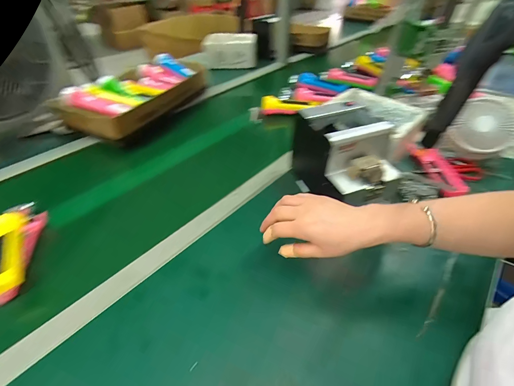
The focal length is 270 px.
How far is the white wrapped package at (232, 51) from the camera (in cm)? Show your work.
Opposite edges: (201, 50), (257, 50)
Real size: about 22.0 cm
Apparent size = 257 - 201 = 56 px
Depth = focal length * real size / apparent size = 270 * 22.0 / 56 = 106.1 cm
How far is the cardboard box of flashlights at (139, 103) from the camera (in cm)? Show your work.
Opposite edges: (61, 121), (205, 70)
Real size: about 43.9 cm
Apparent size = sqrt((205 - 61)^2 + (121 - 70)^2) = 153 px
Depth = focal length * real size / apparent size = 270 * 43.9 / 153 = 77.5 cm
